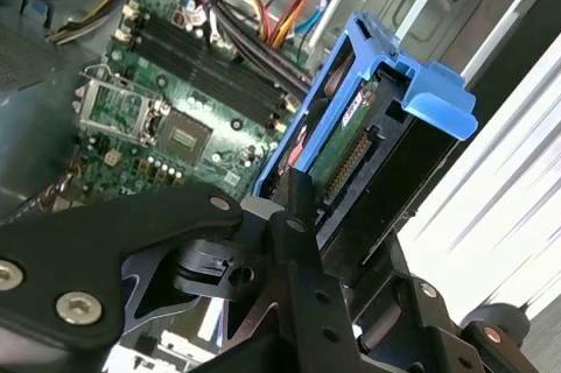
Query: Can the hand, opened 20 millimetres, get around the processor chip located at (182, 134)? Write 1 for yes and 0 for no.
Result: 0
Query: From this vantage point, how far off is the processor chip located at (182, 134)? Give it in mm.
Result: 431
